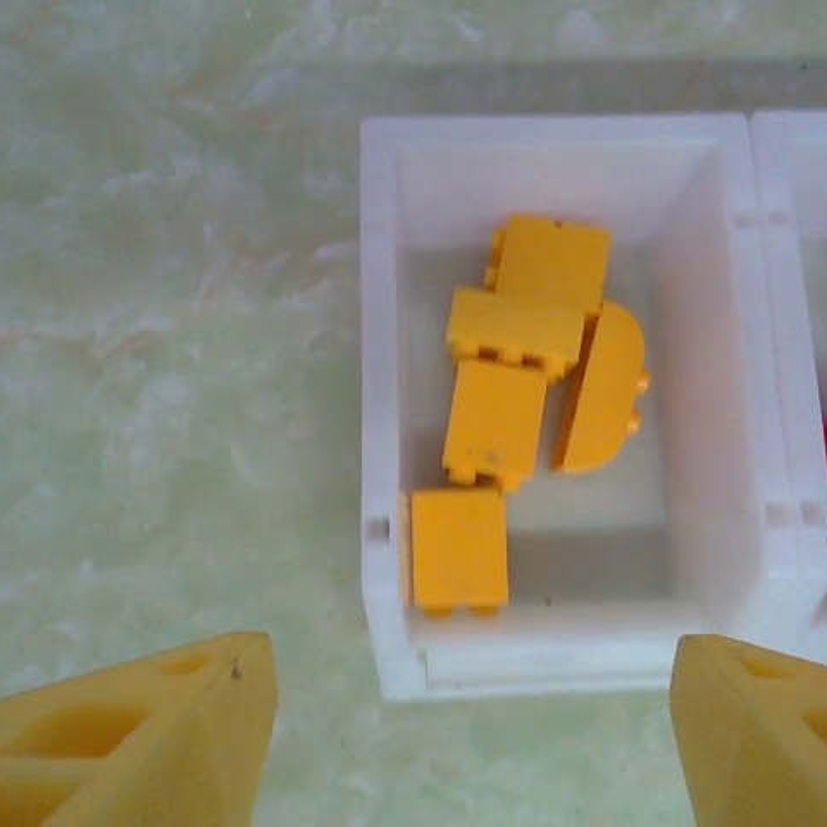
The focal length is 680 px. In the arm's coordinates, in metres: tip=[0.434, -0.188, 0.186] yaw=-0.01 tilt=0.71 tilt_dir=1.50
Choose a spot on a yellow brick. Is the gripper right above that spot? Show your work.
Yellow brick: at (459, 524)
Where the gripper would land: (453, 582)
Offset right in the picture ≈ 0.002 m
Offset up in the picture ≈ 0.019 m
Picture right, in the arm's axes = (cos(yaw), sin(yaw)) = (cos(-0.01), sin(-0.01)) = (1.000, -0.010)
Picture up, in the arm's axes = (-sin(yaw), cos(yaw)) = (0.010, 1.000)
Move = offset right × picture right + offset up × picture up = 0.002 × (1.000, -0.010) + 0.019 × (0.010, 1.000) = (0.002, 0.019) m
Goal = tip + move = (0.434, -0.188) + (0.002, 0.019) = (0.436, -0.169) m
Length of the move = √(0.002² + 0.019²) = 0.019 m
Lined up (within 0.02 m)? 0.019 < 0.02, so yes
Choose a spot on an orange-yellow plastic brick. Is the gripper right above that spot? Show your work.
Orange-yellow plastic brick: at (600, 417)
Where the gripper would land: (453, 582)
Offset right in the picture ≈ 0.051 m
Offset up in the picture ≈ 0.057 m
Picture right, in the arm's axes = (cos(yaw), sin(yaw)) = (cos(-0.01), sin(-0.01)) = (1.000, -0.010)
Picture up, in the arm's axes = (-sin(yaw), cos(yaw)) = (0.010, 1.000)
Move = offset right × picture right + offset up × picture up = 0.051 × (1.000, -0.010) + 0.057 × (0.010, 1.000) = (0.052, 0.056) m
Goal = tip + move = (0.434, -0.188) + (0.052, 0.056) = (0.486, -0.132) m
Length of the move = √(0.052² + 0.056²) = 0.076 m
Lined up (within 0.02 m)? 0.076 ≥ 0.02, so no
